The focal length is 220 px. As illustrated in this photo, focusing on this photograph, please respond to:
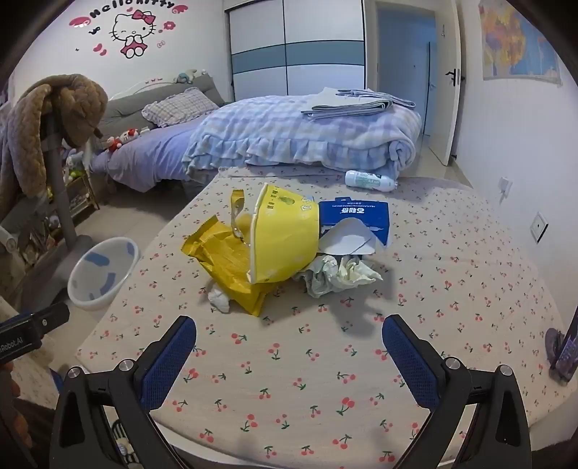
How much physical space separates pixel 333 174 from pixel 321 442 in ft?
1.699

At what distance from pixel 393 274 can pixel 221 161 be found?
21.56 inches

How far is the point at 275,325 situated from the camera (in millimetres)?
232

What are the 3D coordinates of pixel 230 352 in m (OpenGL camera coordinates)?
(-0.062, -0.102, -0.208)

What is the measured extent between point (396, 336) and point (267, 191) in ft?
0.696

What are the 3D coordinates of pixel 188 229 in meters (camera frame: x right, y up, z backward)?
(-0.186, 0.045, -0.375)

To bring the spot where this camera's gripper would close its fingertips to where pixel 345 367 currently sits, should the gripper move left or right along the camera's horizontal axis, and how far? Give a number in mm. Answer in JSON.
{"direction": "right", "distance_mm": 52}

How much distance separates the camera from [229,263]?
0.817 feet

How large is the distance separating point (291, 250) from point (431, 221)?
1.038 ft

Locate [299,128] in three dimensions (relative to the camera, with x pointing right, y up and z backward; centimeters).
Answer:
(2.0, 29.7, -47.1)

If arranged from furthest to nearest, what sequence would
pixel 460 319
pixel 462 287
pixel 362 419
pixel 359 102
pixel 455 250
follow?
pixel 359 102 > pixel 455 250 > pixel 462 287 > pixel 460 319 > pixel 362 419

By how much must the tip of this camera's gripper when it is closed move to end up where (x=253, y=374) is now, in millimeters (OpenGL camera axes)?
(-37, -80, -61)

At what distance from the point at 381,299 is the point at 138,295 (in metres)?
0.328

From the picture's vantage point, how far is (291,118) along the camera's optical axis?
0.482 m

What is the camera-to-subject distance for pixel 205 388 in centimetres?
17.6

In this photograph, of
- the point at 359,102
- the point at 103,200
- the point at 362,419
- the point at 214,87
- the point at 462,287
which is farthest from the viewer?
the point at 214,87

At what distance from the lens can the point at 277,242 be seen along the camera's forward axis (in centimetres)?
22.2

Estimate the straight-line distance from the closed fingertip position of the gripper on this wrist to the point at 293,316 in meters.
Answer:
0.116

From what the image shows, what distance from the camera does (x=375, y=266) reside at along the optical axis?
0.960ft

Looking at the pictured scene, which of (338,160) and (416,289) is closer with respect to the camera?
(416,289)

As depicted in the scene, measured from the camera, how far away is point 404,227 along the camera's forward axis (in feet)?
1.179

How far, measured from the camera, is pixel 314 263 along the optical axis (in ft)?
0.784

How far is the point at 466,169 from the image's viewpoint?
127.8 centimetres

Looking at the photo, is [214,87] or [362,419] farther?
[214,87]

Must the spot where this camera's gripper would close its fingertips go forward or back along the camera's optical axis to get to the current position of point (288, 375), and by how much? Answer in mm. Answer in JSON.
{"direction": "forward", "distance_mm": 60}

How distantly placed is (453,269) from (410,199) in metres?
0.214

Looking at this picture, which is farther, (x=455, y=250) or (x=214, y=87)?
(x=214, y=87)
